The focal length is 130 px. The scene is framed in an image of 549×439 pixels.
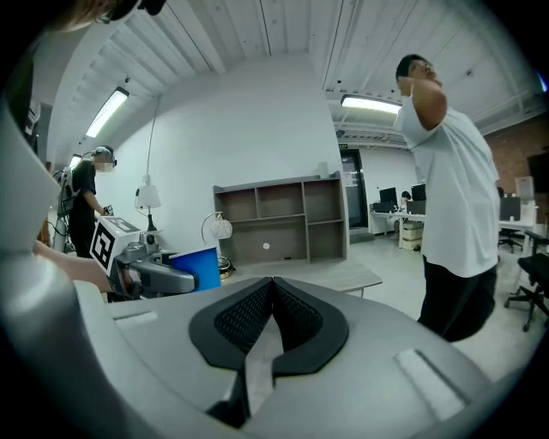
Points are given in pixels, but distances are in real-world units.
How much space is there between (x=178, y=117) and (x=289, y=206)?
1.574 metres

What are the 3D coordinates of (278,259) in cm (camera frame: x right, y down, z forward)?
(3.0, 33.3, 98.1)

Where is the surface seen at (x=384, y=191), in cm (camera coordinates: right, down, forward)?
(277.7, -63.3, 266.1)

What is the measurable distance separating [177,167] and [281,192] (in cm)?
105.3

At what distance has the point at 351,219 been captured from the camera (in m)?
3.497

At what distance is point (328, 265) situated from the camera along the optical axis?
30.41 inches

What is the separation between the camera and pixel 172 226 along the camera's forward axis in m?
1.077

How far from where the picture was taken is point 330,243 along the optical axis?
3.067 ft

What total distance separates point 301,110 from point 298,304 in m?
1.294

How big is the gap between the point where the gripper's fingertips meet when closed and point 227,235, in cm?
69.9

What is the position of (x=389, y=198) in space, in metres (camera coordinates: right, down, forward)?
(2.766, -0.441, 2.519)

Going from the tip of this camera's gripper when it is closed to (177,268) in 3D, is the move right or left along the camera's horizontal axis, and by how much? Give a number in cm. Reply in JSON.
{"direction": "left", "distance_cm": 11.8}

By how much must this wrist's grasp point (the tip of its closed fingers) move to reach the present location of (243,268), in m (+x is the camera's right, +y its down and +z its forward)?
(-0.214, 0.315, 0.759)

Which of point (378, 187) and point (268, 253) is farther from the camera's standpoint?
point (378, 187)

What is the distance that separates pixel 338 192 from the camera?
32.67 inches

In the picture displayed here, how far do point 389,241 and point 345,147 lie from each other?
265.4cm

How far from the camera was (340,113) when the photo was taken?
6.461ft

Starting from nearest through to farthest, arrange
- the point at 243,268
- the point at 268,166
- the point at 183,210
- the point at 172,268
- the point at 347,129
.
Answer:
the point at 172,268
the point at 243,268
the point at 268,166
the point at 183,210
the point at 347,129

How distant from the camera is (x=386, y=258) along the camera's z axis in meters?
1.929

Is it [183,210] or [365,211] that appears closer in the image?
[183,210]

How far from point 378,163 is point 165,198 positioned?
500.6cm

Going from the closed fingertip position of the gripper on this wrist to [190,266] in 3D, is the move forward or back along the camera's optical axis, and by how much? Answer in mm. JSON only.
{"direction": "forward", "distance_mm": 38}

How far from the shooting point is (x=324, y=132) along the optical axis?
0.900 metres

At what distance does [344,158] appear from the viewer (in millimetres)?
3446

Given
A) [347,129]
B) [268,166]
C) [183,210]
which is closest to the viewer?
[268,166]

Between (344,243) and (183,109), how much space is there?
6.798ft
